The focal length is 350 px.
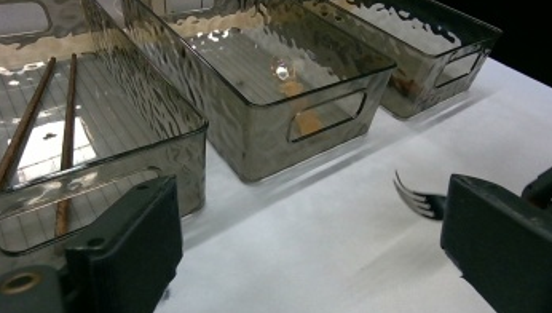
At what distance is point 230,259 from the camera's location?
0.228 metres

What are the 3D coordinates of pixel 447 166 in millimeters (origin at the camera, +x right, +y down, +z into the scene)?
(164, 10, 326)

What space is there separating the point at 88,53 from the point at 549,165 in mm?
503

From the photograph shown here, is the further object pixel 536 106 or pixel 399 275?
pixel 536 106

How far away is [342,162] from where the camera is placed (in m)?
0.313

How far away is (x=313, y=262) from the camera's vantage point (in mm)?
233

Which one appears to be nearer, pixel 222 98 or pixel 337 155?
pixel 222 98

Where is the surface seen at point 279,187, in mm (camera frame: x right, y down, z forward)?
(3, 25, 281)

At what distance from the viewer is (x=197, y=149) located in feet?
0.693

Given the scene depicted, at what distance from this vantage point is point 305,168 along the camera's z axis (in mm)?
301

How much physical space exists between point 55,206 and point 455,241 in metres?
0.246

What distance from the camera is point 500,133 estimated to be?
1.247ft

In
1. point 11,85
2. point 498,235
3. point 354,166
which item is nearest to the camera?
point 498,235

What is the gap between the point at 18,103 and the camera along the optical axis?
31.4cm

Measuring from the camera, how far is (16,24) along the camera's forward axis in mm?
341

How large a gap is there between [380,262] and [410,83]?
0.195m

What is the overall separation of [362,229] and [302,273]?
0.206ft

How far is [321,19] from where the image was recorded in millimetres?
355

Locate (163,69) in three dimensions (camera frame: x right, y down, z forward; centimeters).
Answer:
(-10.8, -8.3, 33.9)

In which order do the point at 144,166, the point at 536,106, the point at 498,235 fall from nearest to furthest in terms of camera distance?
the point at 498,235
the point at 144,166
the point at 536,106

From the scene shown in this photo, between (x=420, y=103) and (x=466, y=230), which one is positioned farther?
(x=420, y=103)

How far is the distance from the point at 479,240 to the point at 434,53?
45.0 centimetres

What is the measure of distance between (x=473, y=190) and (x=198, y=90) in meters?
0.241
